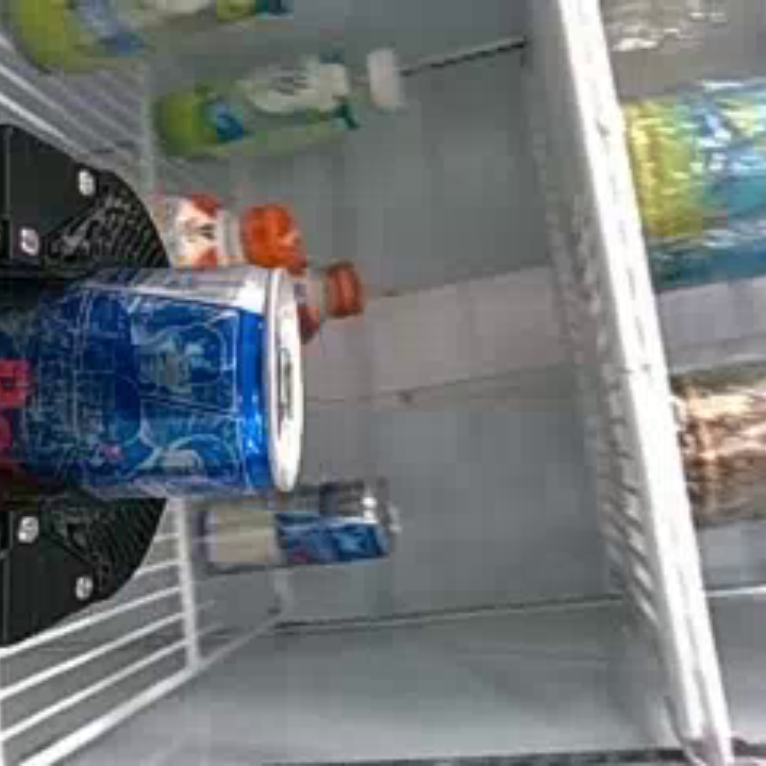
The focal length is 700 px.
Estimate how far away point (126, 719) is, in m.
0.38
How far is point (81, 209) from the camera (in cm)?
14.8
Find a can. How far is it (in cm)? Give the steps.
Pixel: (106, 384)
Edges: (59, 285), (59, 489)
Apparent size = 489 − 285 = 204 px
Actual size ≈ 4.3 cm
Depth = focal length × actual size ÷ apparent size = 700 × 4.3 ÷ 204 = 14.8 cm
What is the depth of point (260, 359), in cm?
14.5
